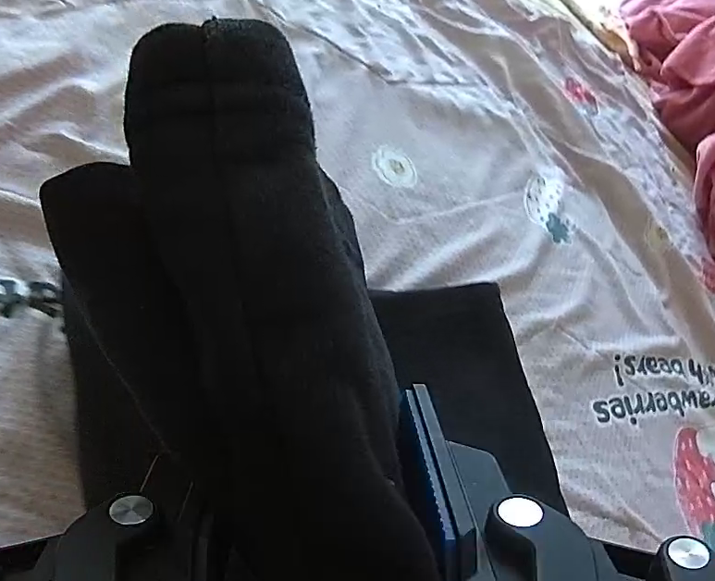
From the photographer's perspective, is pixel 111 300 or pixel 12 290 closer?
pixel 111 300

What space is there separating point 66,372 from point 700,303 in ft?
1.717

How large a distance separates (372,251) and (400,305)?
0.059m

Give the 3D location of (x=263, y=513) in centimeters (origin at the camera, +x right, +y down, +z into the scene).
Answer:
(-1.4, 3.3, 7.9)

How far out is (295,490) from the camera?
0.079 m

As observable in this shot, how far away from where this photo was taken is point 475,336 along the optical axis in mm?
305

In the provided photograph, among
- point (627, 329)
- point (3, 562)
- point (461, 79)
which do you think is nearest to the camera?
point (3, 562)

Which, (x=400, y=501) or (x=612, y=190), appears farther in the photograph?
(x=612, y=190)

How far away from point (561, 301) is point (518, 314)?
49 mm

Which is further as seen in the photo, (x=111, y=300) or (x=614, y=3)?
(x=614, y=3)

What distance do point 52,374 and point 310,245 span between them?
0.596 ft

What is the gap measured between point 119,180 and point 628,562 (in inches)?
4.19

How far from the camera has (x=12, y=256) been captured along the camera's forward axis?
0.229 m

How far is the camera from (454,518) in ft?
0.272

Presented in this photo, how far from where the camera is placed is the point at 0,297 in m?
0.217

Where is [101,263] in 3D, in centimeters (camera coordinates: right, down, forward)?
(-4.4, -0.5, 9.2)

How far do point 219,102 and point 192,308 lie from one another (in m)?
0.033

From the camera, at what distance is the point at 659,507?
34.0cm

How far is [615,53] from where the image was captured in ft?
2.411

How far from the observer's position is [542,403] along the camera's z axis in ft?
1.127

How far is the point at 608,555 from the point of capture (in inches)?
2.95

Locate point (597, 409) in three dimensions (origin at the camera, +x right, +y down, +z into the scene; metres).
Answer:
(0.166, 0.082, 0.362)

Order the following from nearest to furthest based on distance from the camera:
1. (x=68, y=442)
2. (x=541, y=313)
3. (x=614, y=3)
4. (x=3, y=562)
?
(x=3, y=562)
(x=68, y=442)
(x=541, y=313)
(x=614, y=3)
